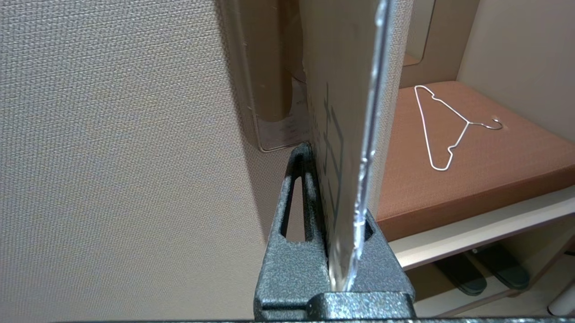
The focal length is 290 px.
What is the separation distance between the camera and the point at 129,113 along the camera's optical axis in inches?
5.80

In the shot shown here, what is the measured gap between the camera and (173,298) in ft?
0.802

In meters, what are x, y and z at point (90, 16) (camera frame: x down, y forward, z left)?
(-0.062, 0.121, 0.082)

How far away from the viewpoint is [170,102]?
15.1cm

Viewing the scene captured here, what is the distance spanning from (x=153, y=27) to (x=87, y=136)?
0.066 meters

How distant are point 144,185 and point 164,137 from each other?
0.116ft

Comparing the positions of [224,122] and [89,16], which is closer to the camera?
[89,16]

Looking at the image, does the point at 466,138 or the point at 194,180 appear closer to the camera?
the point at 194,180

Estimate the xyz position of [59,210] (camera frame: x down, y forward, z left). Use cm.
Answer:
(2.7, 16.6, 13.1)

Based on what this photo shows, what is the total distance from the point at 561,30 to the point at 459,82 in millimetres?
287

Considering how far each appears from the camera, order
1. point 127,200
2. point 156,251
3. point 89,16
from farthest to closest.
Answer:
point 156,251 > point 127,200 > point 89,16

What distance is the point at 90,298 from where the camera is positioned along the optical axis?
215 mm

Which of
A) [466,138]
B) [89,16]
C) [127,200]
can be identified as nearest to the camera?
[89,16]

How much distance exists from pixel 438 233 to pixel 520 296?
57.9 centimetres

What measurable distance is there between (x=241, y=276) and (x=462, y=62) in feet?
3.192

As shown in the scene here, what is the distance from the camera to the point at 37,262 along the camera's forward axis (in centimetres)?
18.2

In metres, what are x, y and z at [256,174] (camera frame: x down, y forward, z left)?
(0.007, 0.195, 0.021)

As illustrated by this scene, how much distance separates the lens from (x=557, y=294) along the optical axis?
0.897 metres

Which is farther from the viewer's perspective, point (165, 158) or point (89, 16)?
point (165, 158)

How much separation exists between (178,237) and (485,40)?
966mm

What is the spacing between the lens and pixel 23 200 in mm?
156

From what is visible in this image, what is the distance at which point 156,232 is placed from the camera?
0.198 meters

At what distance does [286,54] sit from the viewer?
0.441 ft
